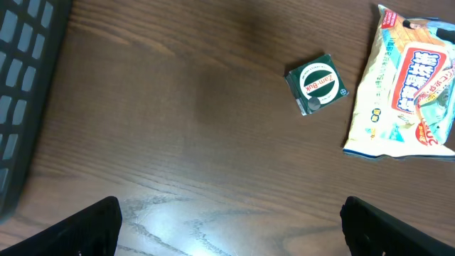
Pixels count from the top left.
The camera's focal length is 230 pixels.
> What advance is still needed to bring the fingertips level with the dark green packet in centimeters? Roughly is fine. Just the number.
23
> which way to nudge the arm for the black basket near x=33, y=18, left or right
left
> Which way must you shift to be aligned with the dark green packet: left or right?
right
> how far up or down should you move the gripper, in its own frame, to line up on the black basket near x=33, y=18 in centimeters? Roughly is fine.
up 7
